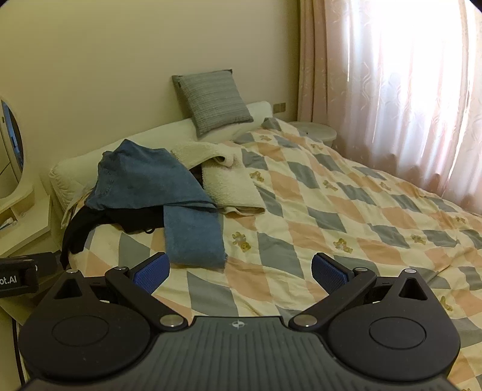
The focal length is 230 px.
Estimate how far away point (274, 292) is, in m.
0.611
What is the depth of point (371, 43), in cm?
112.9
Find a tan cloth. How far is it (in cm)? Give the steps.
Pixel: (228, 183)
Opposite edges: (198, 142), (258, 213)
Span in pixels = sqrt((258 - 198)**2 + (213 - 142)**2) = 93 px
Physical span ~ 35.0 cm
Distance = focal length * physical span / span in pixels = 230 * 35.0 / 93 = 86.6 cm
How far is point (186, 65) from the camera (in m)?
1.168
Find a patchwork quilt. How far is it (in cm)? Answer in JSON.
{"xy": [337, 207], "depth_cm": 88.6}
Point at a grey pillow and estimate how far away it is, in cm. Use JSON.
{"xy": [213, 99], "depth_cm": 121.1}
